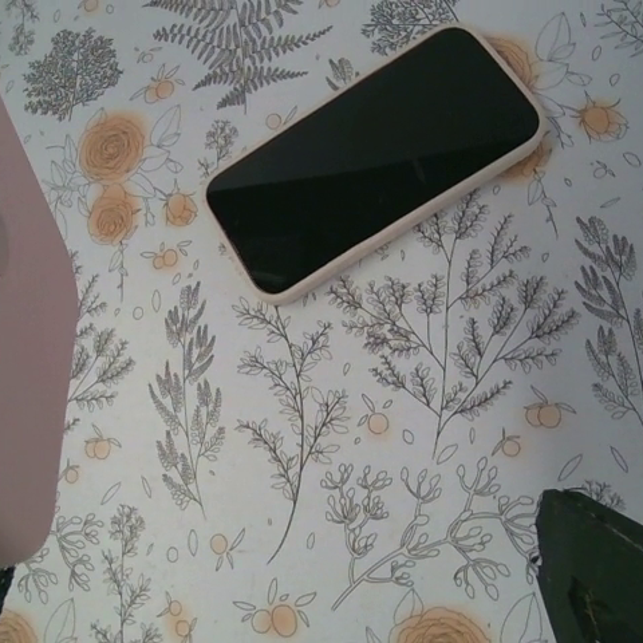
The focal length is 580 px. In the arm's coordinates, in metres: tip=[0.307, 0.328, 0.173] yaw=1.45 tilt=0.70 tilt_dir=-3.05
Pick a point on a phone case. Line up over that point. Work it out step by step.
Phone case: pixel (273, 298)
Where the gripper would land: (348, 492)
Offset right in the image ≈ -0.031 m
Offset up in the image ≈ 0.086 m
Image right, in the arm's axes = (cos(yaw), sin(yaw)) = (cos(1.45), sin(1.45)) = (0.121, 0.993)
Image up, in the arm's axes = (-sin(yaw), cos(yaw)) = (-0.993, 0.121)
Move = offset right · image right + offset up · image up = -0.031 · (0.121, 0.993) + 0.086 · (-0.993, 0.121) = (-0.089, -0.020) m
New position = tip + move = (0.307, 0.328) + (-0.089, -0.020) = (0.218, 0.308) m
Distance to move = √((-0.089)² + (-0.020)²) = 0.091 m
Lined up before moving (within 0.02 m)? 0.091 ≥ 0.02, so no
